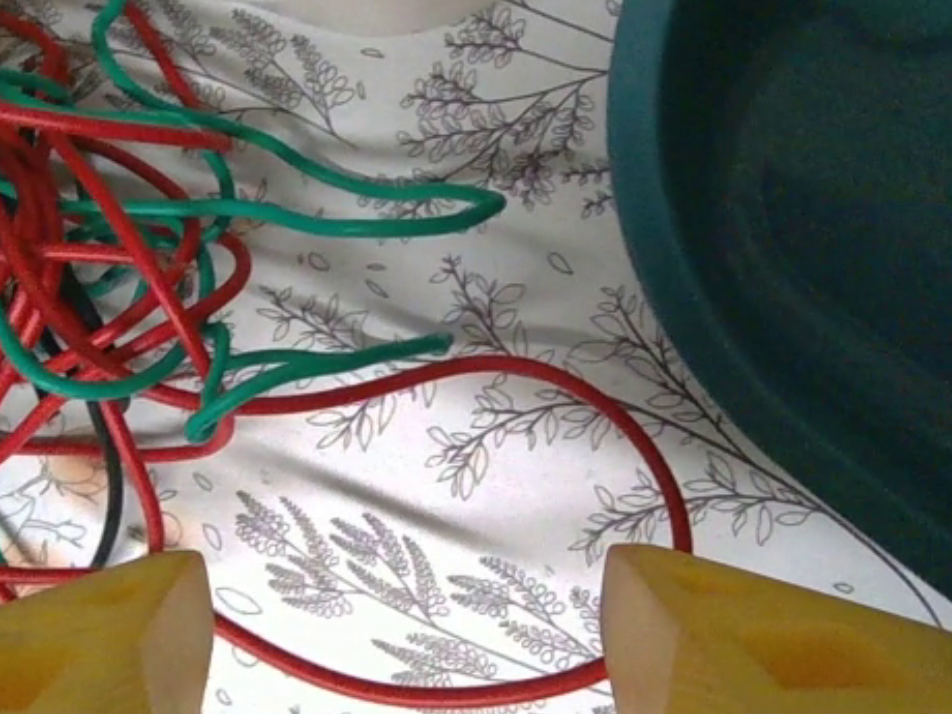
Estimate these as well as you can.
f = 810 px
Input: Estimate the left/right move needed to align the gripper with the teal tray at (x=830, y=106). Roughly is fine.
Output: The horizontal offset in the image from the tool tip to the teal tray at (x=830, y=106) is 3 inches right.
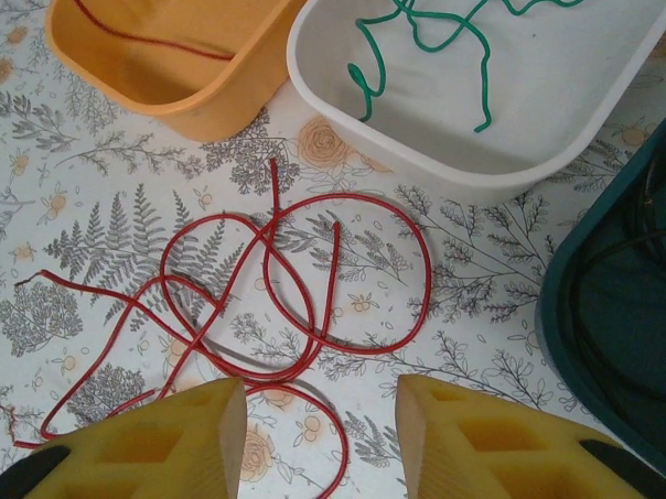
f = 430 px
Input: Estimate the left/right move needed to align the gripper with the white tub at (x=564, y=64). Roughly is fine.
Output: The horizontal offset in the image from the tool tip to the white tub at (x=564, y=64) is 6 inches right.
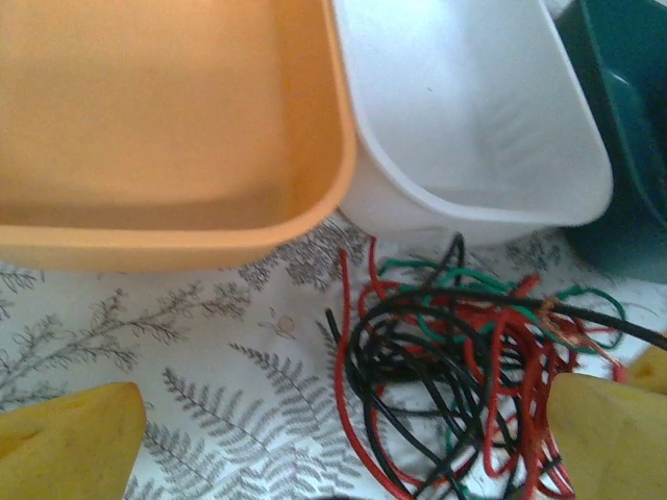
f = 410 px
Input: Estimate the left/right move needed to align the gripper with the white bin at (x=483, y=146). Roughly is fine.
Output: The horizontal offset in the image from the tool tip to the white bin at (x=483, y=146) is 4 inches right.
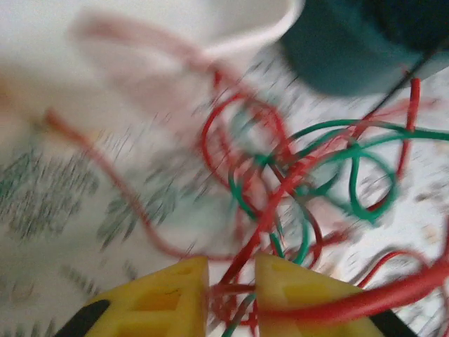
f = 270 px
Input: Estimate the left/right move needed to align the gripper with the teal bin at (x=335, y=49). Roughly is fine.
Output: The horizontal offset in the image from the tool tip to the teal bin at (x=335, y=49) is 3 inches right.
